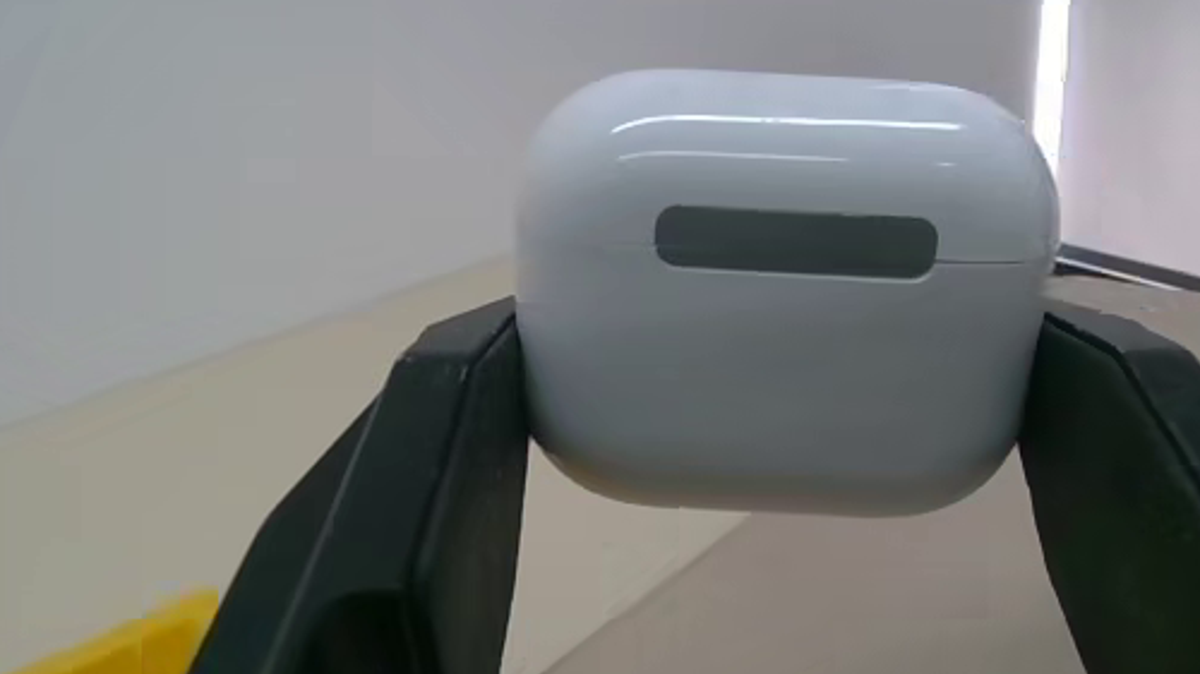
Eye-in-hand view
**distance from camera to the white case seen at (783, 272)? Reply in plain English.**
Roughly 84mm from the viewpoint.

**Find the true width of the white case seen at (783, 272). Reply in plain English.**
Probably around 47mm.

